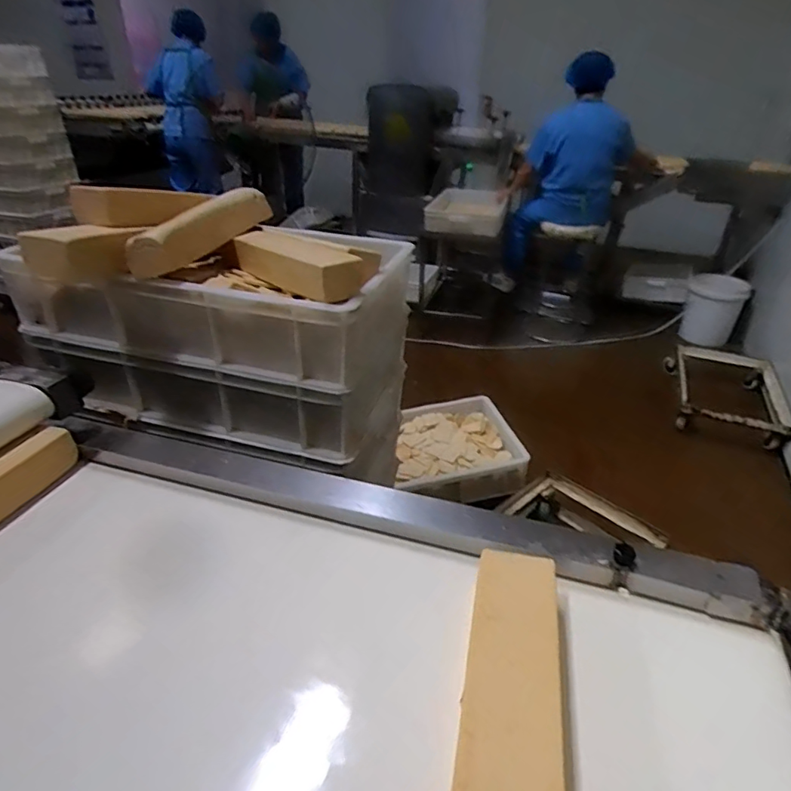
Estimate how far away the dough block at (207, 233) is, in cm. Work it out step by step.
Opposite edges: (127, 267), (265, 198)
True size ≈ 26.6 cm
Size in pixels = √((265 − 127)² + (267 − 198)²) = 154 px
Focal length ≈ 520 px
Distance = focal length × true size ÷ size in pixels = 520 × 26.6 ÷ 154 = 89.8 cm
